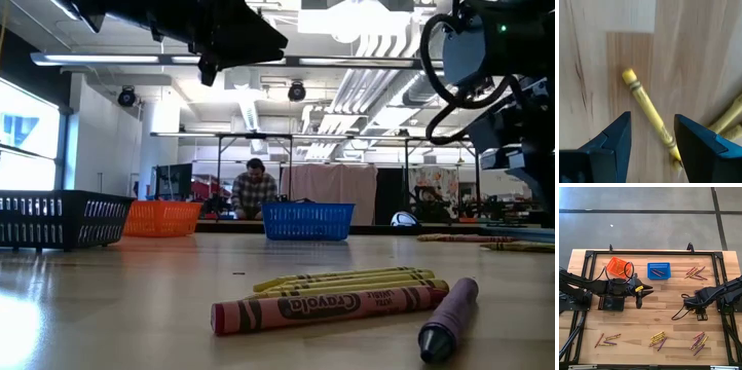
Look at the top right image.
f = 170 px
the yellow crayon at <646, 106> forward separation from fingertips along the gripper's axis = 1.8 cm
